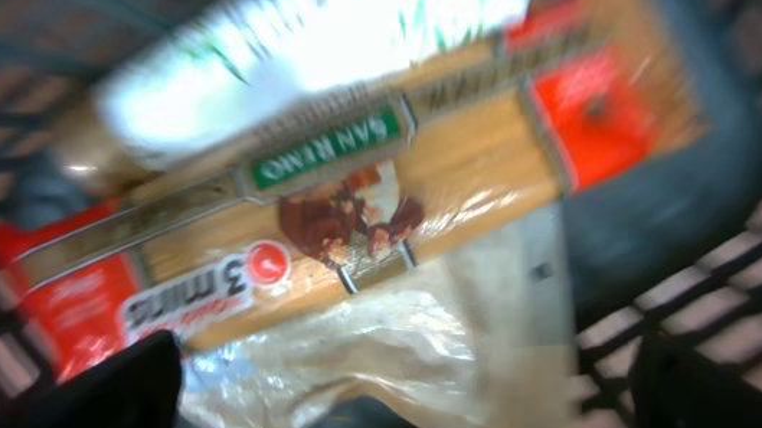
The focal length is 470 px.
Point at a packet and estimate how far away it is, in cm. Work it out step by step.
Pixel: (421, 156)
Edge pixels: (38, 319), (669, 49)
Size in the image = sqrt((669 - 38)^2 + (319 - 49)^2) = 686 px
Real size: about 30.6 cm
Distance from the camera = focal length * real size / size in the image = 470 * 30.6 / 686 = 21.0 cm
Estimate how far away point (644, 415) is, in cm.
9.0
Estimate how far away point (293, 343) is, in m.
0.222
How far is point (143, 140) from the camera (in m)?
0.197
